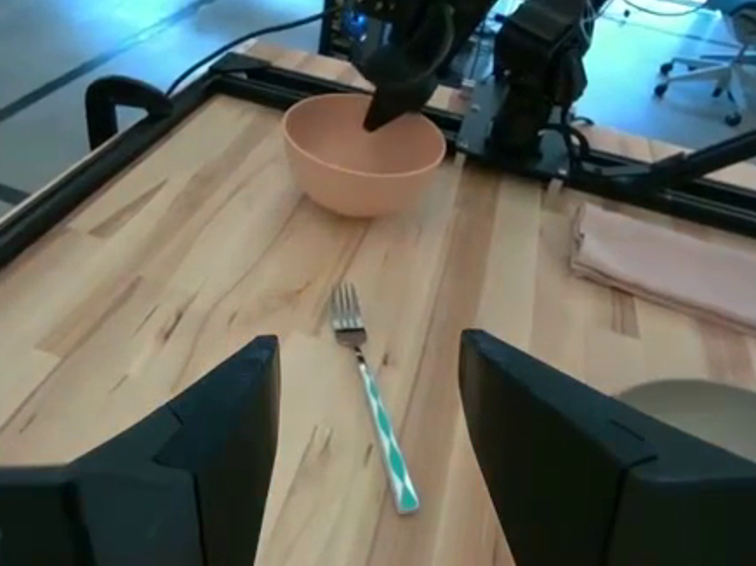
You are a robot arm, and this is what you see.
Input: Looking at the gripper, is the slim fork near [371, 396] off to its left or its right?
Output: right
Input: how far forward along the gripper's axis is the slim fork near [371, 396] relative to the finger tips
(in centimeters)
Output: 22.9
